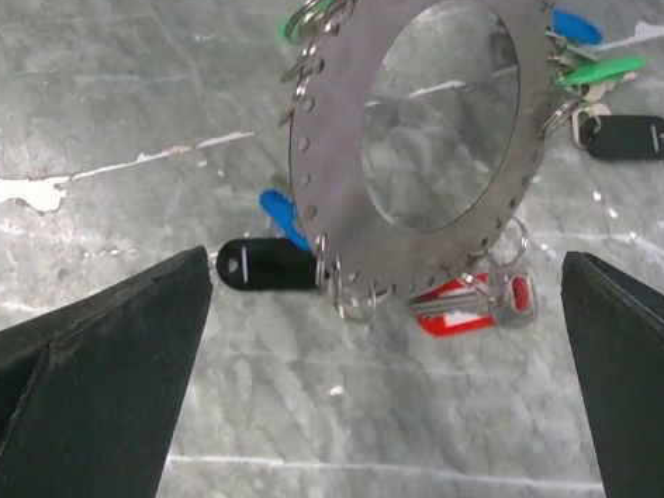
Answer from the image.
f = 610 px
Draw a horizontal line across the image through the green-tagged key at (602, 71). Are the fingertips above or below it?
Below

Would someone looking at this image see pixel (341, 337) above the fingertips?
No

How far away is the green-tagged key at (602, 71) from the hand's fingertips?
Around 18 centimetres

